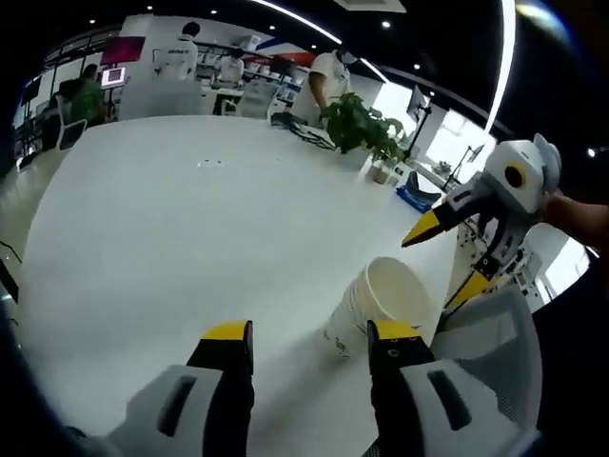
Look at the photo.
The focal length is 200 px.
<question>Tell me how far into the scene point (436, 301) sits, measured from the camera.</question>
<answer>It's 34.2 cm away.</answer>
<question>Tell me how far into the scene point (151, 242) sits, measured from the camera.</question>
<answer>It's 22.3 cm away.</answer>
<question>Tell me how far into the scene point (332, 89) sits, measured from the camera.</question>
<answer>It's 137.5 cm away.</answer>
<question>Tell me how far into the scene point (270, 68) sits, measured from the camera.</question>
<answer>It's 285.4 cm away.</answer>
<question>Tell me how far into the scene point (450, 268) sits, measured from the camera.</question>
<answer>It's 47.6 cm away.</answer>
